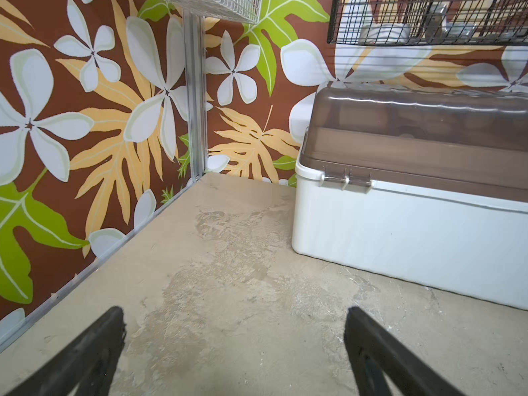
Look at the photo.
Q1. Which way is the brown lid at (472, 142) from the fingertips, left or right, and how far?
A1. right by 23.4 cm

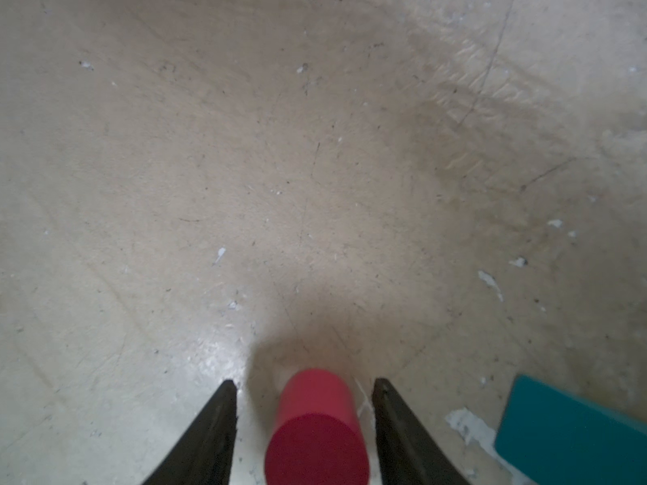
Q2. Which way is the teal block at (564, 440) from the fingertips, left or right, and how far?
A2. right by 8.7 cm

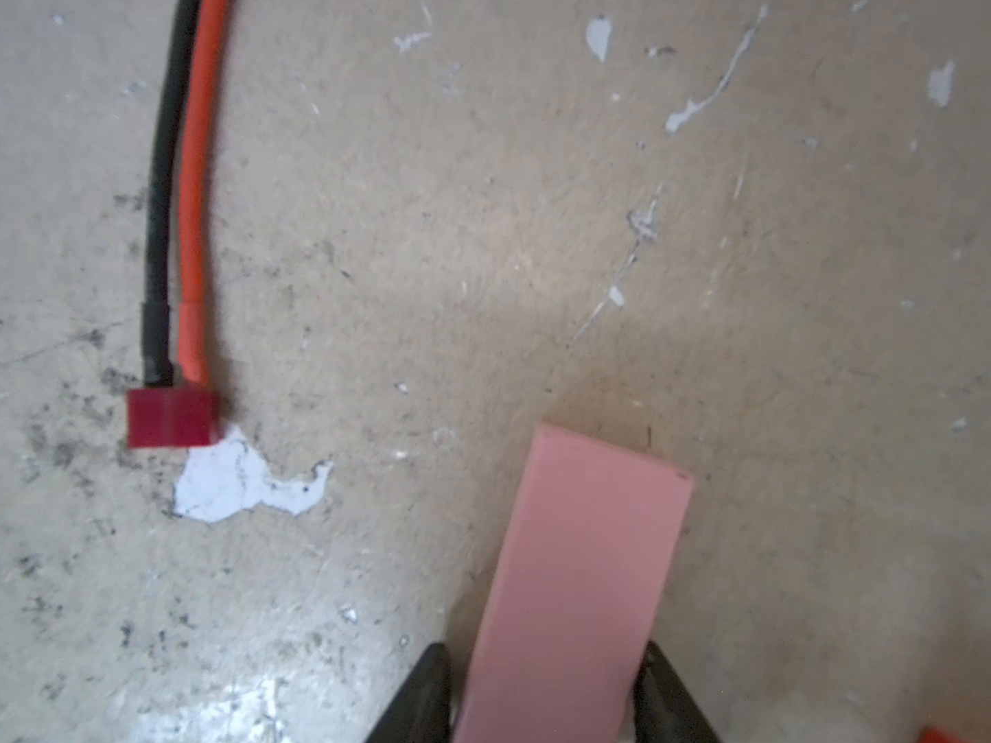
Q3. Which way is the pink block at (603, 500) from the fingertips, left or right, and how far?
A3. right by 1.2 cm

